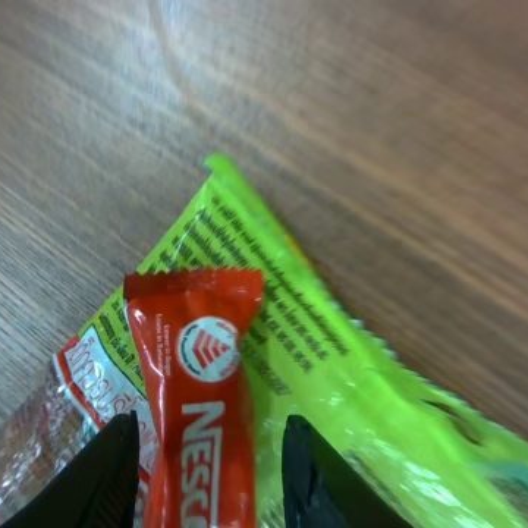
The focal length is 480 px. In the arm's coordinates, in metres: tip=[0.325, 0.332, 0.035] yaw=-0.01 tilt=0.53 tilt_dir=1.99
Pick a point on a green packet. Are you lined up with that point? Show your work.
Green packet: at (459, 475)
Spot straight below the gripper: (224, 417)
Error right in the image ≈ 0.053 m
Error up in the image ≈ -0.014 m
Image right, in the arm's axes = (cos(yaw), sin(yaw)) = (cos(-0.01), sin(-0.01)) = (1.000, -0.010)
Image up, in the arm's axes = (-sin(yaw), cos(yaw)) = (0.010, 1.000)
Move = error right · image right + error up · image up = 0.053 · (1.000, -0.010) + (-0.014) · (0.010, 1.000) = (0.053, -0.015) m
Goal = tip + move = (0.325, 0.332) + (0.053, -0.015) = (0.378, 0.317) m
Distance to move = √(0.053² + (-0.015)²) = 0.055 m
Lined up (within 0.02 m)? 0.055 ≥ 0.02, so no
